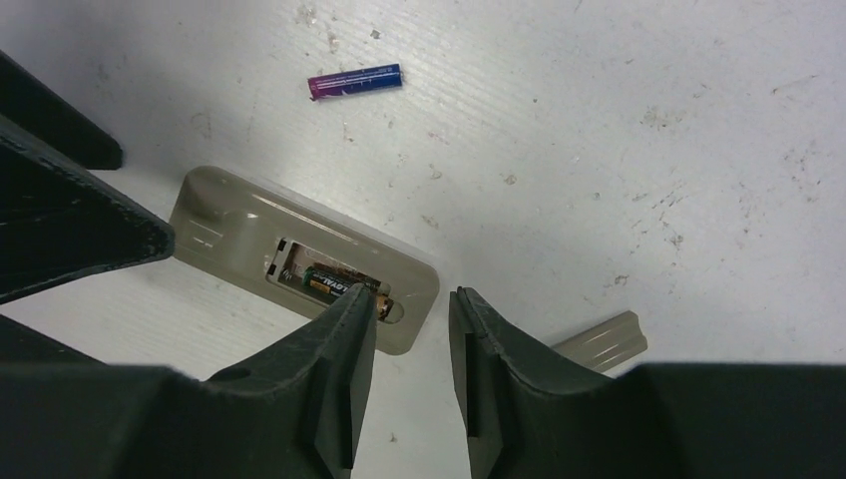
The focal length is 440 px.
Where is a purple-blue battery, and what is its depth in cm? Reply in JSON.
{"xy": [383, 77], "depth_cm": 19.7}
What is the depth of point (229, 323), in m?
0.232
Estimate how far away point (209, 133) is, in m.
0.213
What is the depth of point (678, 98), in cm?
20.5
